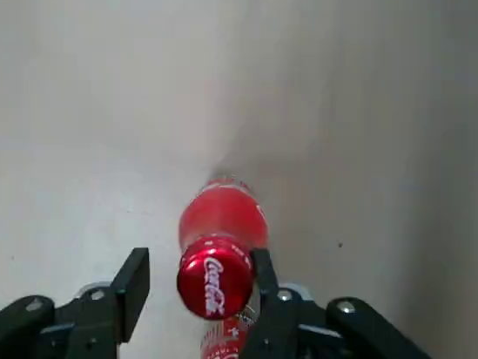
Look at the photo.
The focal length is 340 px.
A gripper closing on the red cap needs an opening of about 28 mm.
